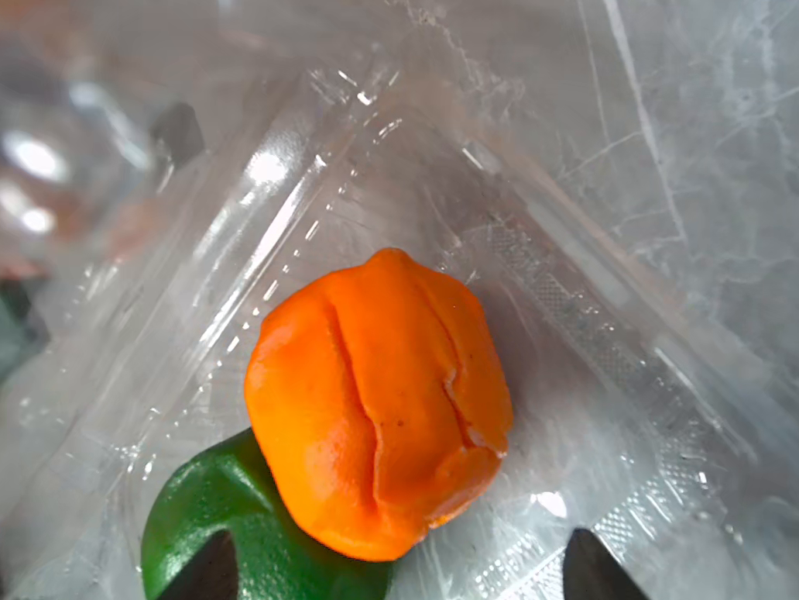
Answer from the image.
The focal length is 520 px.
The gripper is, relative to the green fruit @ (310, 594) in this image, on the right.
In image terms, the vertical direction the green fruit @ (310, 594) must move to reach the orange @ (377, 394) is up.
